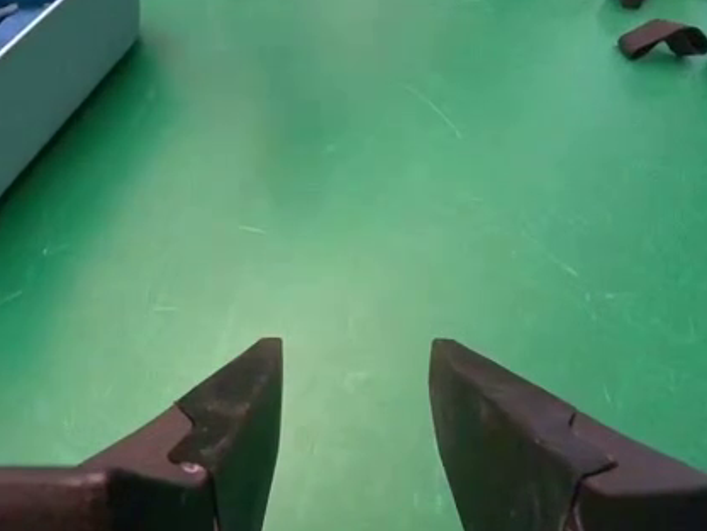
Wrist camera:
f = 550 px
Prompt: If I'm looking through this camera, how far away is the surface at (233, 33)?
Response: 37.4 cm

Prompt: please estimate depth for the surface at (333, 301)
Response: 26.5 cm

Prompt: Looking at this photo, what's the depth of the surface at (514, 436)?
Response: 7.2 cm

